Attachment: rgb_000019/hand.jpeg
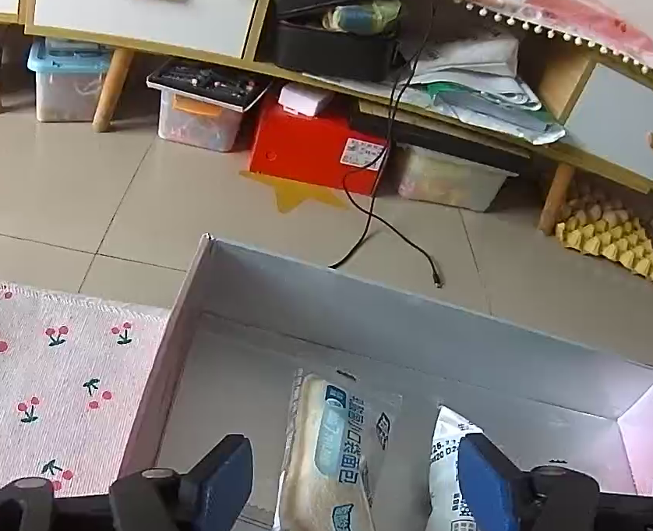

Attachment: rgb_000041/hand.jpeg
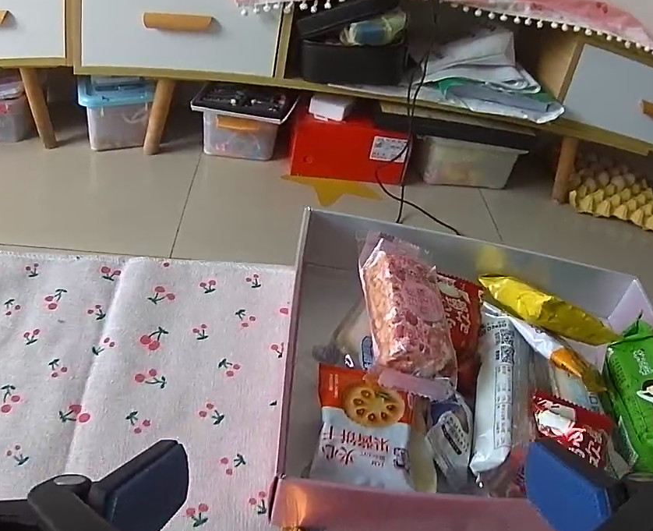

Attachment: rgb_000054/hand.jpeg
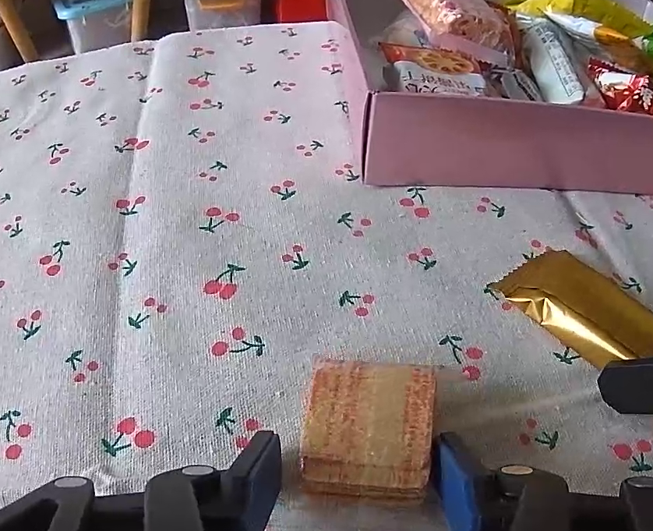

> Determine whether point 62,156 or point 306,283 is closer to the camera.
point 306,283
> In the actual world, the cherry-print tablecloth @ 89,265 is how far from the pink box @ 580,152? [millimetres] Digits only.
211
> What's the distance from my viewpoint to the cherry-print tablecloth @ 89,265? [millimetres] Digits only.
214
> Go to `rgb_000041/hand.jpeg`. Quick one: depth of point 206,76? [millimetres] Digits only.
989
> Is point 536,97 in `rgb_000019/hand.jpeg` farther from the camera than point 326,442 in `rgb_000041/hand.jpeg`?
Yes.
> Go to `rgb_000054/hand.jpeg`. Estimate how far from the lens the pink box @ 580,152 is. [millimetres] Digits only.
236
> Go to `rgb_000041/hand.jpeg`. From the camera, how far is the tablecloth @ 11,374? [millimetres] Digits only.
286
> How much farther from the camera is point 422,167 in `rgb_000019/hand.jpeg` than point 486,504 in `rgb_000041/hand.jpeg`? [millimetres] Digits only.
794
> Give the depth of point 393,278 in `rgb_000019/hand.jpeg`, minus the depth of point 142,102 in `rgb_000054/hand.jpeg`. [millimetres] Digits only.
581
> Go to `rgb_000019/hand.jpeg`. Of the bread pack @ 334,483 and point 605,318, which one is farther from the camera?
point 605,318
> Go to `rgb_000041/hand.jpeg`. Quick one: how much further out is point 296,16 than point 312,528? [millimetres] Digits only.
689
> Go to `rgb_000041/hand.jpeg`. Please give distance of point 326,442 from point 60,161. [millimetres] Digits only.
1008
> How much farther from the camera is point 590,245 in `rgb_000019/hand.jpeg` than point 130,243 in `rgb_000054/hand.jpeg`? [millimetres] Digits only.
886
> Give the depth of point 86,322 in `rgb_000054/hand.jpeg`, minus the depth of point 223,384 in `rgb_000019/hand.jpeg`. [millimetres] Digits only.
-41
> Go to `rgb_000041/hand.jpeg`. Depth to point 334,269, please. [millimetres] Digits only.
391
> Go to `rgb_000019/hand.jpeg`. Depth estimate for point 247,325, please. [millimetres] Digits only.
262
